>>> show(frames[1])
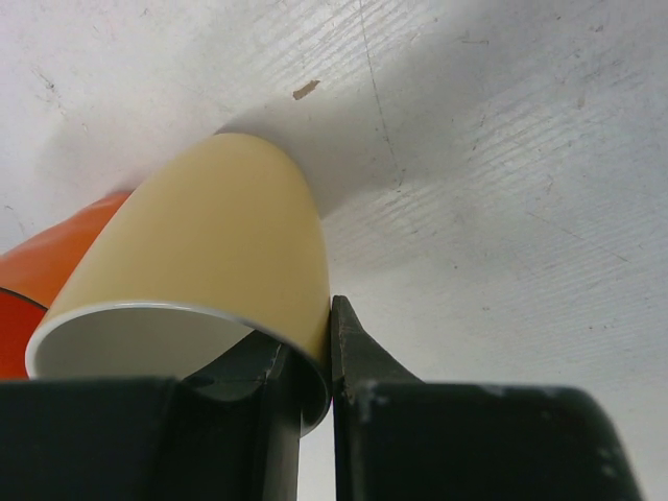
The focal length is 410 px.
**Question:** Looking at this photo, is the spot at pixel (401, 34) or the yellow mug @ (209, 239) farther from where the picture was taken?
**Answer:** the spot at pixel (401, 34)

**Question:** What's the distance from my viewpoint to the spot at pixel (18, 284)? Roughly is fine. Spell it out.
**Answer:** one hundred forty-three millimetres

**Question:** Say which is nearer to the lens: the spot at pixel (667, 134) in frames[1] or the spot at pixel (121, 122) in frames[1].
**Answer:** the spot at pixel (667, 134) in frames[1]

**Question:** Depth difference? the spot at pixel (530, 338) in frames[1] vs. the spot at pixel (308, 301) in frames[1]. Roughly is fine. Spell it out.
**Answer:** ninety-seven millimetres

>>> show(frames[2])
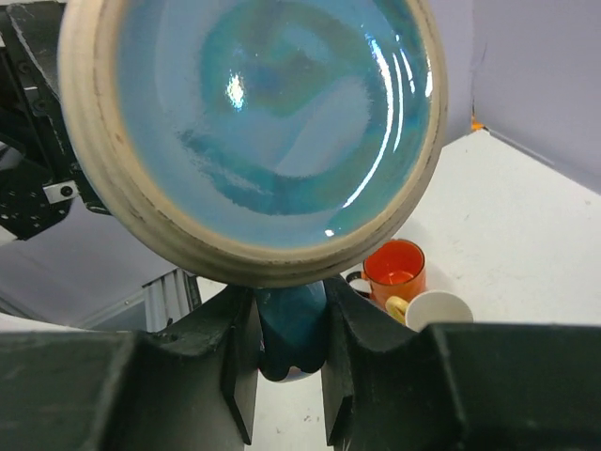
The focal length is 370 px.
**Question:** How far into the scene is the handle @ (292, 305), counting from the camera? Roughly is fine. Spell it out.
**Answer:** one hundred two millimetres

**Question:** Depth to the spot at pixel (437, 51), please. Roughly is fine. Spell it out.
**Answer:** eighty-nine millimetres

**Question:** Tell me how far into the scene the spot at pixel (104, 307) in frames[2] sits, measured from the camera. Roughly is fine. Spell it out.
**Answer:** seven hundred ninety-two millimetres

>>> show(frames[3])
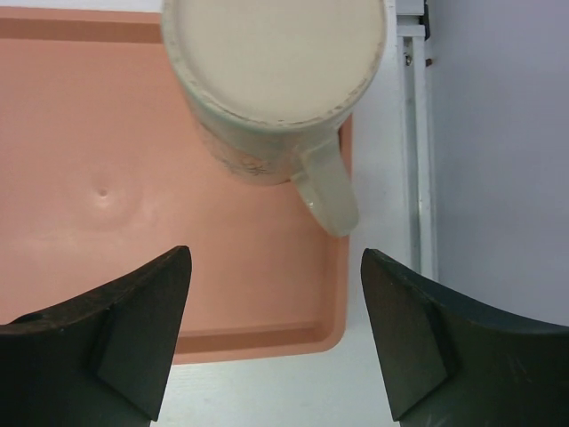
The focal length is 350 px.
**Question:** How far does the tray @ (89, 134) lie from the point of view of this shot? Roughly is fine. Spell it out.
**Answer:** two hundred forty-two millimetres

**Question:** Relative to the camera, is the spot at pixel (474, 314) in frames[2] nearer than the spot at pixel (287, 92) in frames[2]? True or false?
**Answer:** false

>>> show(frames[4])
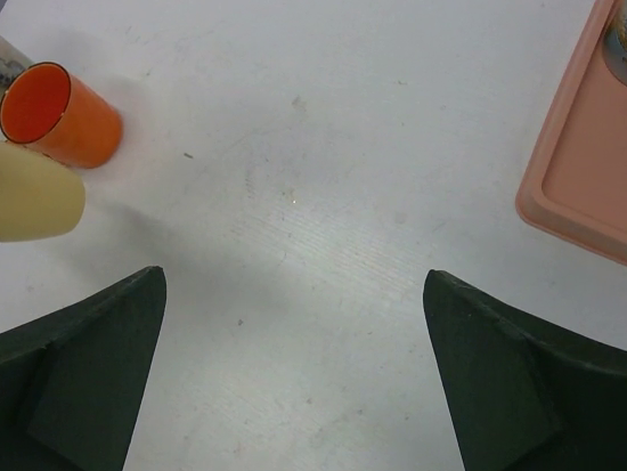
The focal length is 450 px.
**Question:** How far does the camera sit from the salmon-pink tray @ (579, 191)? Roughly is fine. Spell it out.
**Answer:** three hundred fifty-four millimetres

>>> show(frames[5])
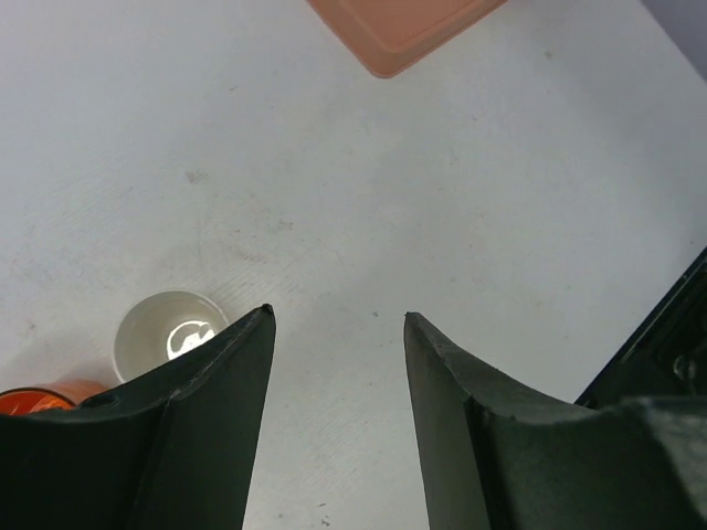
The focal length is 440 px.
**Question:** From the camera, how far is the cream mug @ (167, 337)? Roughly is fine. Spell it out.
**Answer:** three hundred seventy-one millimetres

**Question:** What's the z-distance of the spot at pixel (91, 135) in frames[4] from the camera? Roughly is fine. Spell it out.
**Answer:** four hundred fifty-four millimetres

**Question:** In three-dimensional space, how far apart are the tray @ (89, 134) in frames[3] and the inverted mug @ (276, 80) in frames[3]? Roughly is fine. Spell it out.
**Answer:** one hundred eighty-seven millimetres

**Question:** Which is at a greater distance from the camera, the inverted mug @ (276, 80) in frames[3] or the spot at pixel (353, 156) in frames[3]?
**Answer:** the spot at pixel (353, 156) in frames[3]

